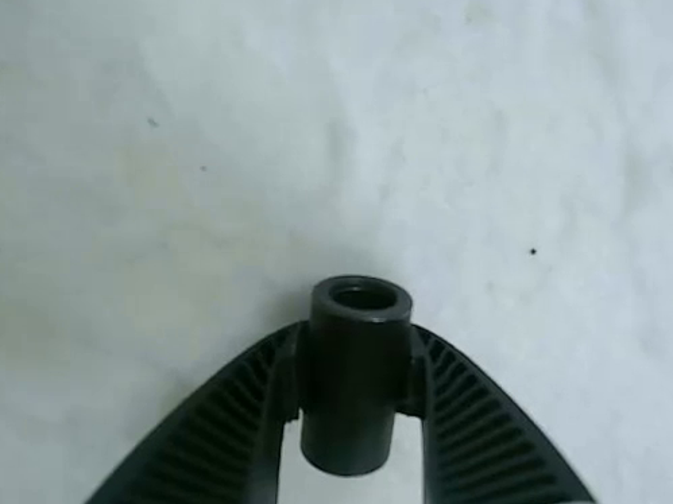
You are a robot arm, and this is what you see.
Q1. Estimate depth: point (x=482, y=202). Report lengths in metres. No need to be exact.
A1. 0.13 metres.

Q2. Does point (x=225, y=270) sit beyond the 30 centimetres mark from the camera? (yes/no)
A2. No.

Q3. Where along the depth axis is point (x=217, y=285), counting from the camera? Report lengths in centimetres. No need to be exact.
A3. 14 centimetres.

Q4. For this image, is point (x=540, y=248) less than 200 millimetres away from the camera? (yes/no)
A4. Yes.

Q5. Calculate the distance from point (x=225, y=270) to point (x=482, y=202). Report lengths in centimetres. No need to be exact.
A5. 6 centimetres.

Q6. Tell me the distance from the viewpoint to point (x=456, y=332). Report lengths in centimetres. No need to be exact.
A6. 14 centimetres.

